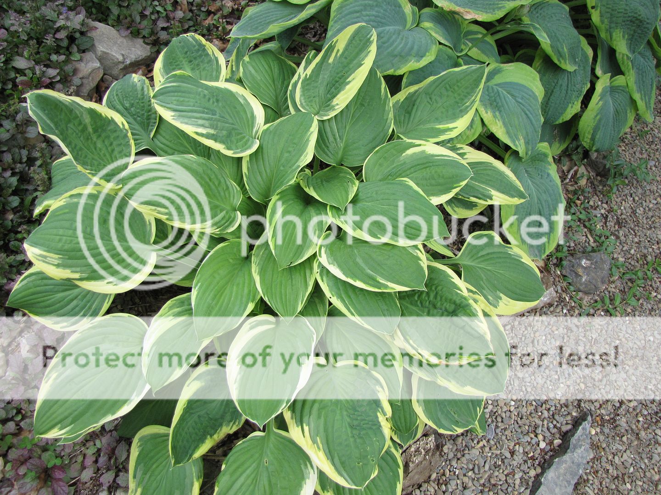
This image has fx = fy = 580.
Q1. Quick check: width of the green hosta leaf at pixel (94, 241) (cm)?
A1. Close to 15.2 centimetres.

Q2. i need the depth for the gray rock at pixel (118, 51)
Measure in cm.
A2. 119.8 centimetres or so.

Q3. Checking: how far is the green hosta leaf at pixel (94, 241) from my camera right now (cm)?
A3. It's about 85.4 centimetres away.

